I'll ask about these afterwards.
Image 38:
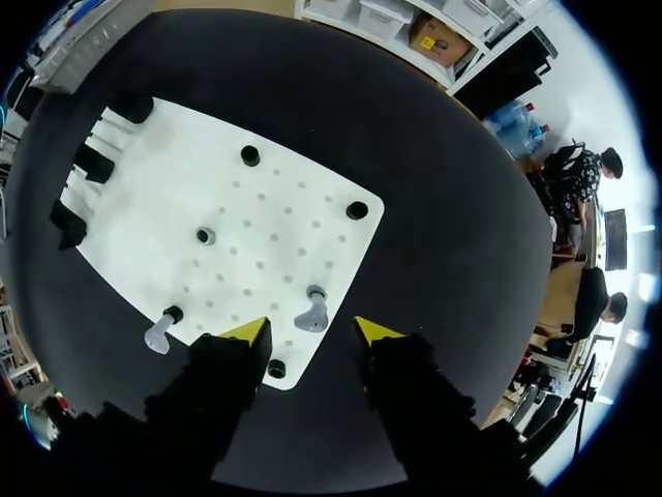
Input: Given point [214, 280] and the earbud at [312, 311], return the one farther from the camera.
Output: point [214, 280]
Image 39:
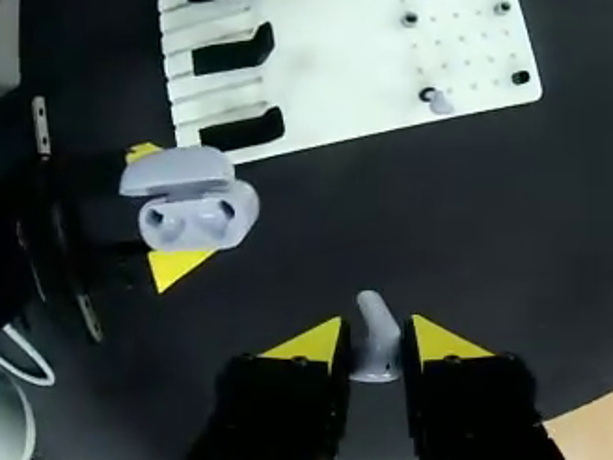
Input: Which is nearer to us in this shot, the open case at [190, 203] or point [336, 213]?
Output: open case at [190, 203]
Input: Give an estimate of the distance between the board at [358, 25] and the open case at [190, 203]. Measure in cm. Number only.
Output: 20.3
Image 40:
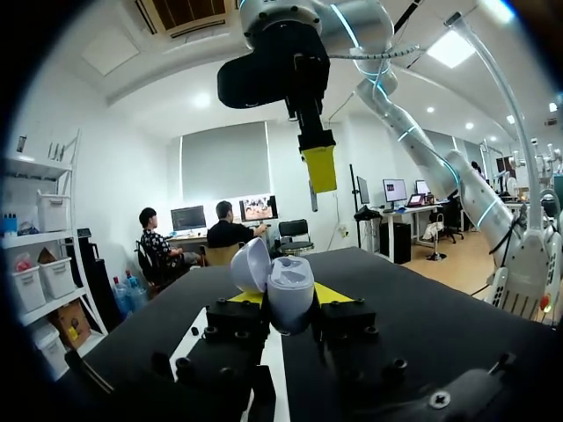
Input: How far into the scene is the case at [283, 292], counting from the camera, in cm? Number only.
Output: 7.8
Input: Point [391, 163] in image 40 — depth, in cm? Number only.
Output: 289.0
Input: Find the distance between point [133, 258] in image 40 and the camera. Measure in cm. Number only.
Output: 164.8
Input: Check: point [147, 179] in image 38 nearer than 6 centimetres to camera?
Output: No
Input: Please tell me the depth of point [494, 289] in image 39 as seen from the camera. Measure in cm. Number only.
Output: 30.6
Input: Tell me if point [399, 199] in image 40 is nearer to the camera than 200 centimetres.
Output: No
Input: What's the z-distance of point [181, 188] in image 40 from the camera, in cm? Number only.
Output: 279.4
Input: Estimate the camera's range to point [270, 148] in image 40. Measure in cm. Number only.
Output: 289.4
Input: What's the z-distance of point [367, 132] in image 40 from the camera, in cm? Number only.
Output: 284.3
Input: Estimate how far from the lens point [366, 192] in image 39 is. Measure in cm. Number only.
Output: 29.9
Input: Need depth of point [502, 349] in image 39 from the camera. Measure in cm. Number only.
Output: 31.8
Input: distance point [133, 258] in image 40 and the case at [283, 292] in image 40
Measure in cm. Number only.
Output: 255.5
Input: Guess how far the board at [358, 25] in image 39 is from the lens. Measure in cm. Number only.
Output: 26.8
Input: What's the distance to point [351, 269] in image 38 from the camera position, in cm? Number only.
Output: 14.6
